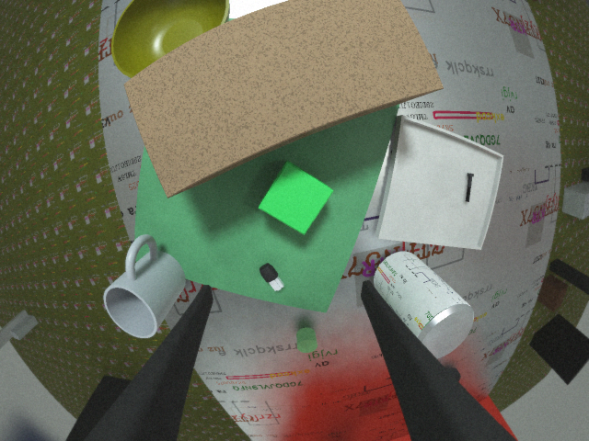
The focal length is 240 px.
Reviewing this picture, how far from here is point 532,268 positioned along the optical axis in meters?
0.300

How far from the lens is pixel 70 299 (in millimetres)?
1008

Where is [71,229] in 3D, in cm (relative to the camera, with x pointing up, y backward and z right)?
(-4.7, -88.1, -120.2)

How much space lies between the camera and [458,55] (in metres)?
0.199

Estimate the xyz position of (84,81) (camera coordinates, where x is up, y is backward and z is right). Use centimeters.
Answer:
(67.0, -67.8, -101.0)

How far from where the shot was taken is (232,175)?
23.6cm

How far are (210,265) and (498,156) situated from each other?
0.403 m

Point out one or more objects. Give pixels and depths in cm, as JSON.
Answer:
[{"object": "mug", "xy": [148, 285], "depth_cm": 19.7}, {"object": "bowl", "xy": [161, 29], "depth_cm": 17.7}, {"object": "box", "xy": [274, 83], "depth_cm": 13.4}, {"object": "tray", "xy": [438, 187], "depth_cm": 24.4}, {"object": "block", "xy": [295, 197], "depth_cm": 19.8}, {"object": "can", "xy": [424, 302], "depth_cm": 17.5}]

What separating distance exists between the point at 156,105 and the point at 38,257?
185.1 cm

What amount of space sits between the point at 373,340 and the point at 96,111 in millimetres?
1293

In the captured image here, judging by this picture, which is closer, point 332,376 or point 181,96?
point 181,96

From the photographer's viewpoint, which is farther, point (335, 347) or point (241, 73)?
point (335, 347)

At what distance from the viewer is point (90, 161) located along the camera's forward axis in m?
0.796

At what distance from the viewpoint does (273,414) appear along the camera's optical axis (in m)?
0.365

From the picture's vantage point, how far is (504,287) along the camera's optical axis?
0.303 m

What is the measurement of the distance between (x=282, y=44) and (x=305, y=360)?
1.238ft

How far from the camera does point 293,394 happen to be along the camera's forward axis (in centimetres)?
34.2
